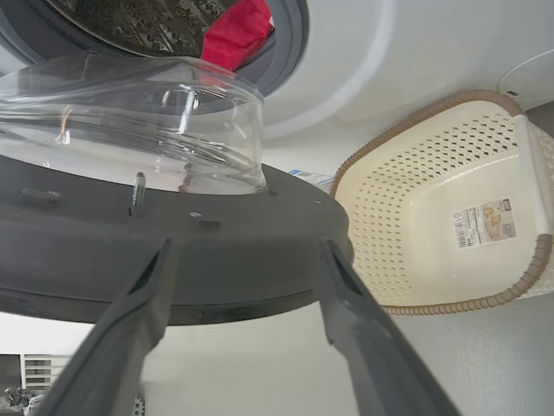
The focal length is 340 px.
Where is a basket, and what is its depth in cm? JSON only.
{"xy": [458, 194], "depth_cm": 47.8}
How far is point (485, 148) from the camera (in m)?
0.426
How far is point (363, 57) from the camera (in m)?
0.343
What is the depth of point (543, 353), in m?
0.361
